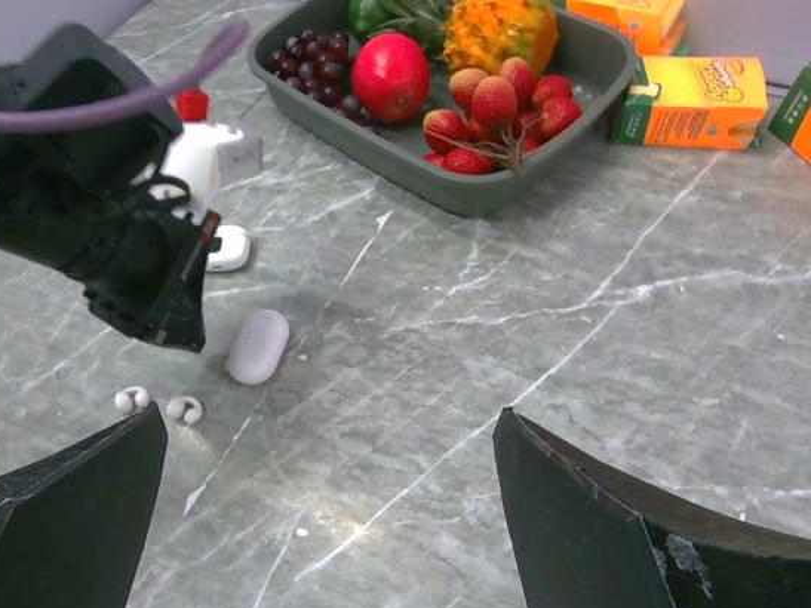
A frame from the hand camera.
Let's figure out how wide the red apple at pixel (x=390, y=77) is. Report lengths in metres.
roughly 0.077 m
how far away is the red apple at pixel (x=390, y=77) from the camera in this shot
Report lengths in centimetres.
roughly 55.6 cm
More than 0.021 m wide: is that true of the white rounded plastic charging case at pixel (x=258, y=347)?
yes
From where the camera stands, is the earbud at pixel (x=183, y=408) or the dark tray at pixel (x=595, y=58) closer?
the earbud
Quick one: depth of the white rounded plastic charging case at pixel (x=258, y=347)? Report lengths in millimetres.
roughly 487 mm
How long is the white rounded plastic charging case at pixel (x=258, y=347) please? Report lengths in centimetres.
roughly 6.8 cm
